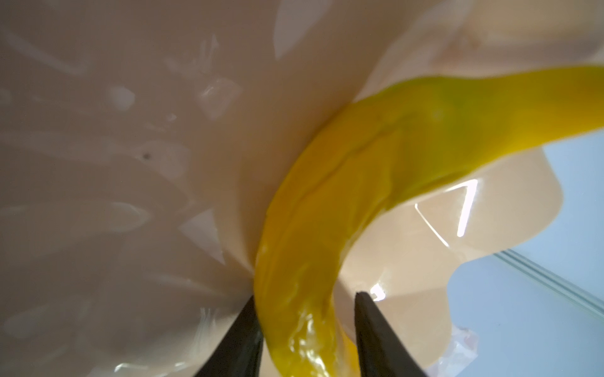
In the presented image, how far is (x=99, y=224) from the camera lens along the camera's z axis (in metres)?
0.051

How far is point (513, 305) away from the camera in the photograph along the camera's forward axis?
617 millimetres

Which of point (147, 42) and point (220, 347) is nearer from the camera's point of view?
point (147, 42)

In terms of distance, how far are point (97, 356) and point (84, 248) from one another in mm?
40

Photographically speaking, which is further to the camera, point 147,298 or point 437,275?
point 437,275

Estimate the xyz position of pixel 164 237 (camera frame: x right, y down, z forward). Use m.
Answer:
(-0.042, 0.014, 0.063)

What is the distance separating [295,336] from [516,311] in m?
0.863

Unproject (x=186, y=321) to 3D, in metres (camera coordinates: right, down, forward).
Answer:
(-0.046, 0.049, 0.082)

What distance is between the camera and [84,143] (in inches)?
1.69

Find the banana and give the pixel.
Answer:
(326,212)

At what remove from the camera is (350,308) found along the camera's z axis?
11.0 centimetres

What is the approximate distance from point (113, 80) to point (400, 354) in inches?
3.86

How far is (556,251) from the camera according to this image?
54.0 centimetres

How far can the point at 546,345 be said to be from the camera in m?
0.559

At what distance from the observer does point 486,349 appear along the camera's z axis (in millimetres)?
591

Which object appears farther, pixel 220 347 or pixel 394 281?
pixel 394 281

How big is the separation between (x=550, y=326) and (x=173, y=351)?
915 millimetres

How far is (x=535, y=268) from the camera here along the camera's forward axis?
0.626m
